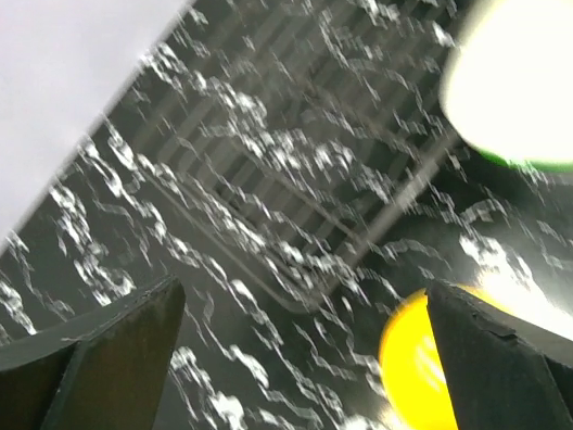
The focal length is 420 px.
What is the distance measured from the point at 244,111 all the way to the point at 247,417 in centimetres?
36.2

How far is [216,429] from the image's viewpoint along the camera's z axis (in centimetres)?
45.7

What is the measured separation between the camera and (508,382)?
6.8 centimetres

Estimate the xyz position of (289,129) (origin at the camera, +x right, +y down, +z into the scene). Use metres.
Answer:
(0.004, -0.103, 0.517)

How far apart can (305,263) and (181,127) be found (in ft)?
0.834

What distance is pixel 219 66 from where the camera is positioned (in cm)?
57.6

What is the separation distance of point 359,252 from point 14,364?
0.407 metres

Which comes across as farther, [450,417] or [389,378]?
[389,378]

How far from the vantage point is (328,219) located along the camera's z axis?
473 millimetres

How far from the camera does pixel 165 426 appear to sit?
0.478 m

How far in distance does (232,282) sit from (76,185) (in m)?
0.286

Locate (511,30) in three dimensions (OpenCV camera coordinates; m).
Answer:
(0.108, -0.089, 0.199)

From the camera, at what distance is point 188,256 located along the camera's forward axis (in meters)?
0.522

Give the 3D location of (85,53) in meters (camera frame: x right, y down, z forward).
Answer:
(-0.254, -0.204, 0.554)

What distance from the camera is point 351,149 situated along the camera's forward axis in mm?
484

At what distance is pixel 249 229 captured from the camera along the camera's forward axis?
1.650 ft

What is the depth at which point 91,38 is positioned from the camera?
550 millimetres

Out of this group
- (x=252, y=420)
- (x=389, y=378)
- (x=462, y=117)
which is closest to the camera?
(x=462, y=117)

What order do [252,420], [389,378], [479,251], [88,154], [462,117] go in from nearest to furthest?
1. [462,117]
2. [389,378]
3. [479,251]
4. [252,420]
5. [88,154]

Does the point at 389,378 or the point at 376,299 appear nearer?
the point at 389,378

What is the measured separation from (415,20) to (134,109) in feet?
1.282

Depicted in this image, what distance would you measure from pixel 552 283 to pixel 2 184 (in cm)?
66.0

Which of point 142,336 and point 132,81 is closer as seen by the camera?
point 142,336
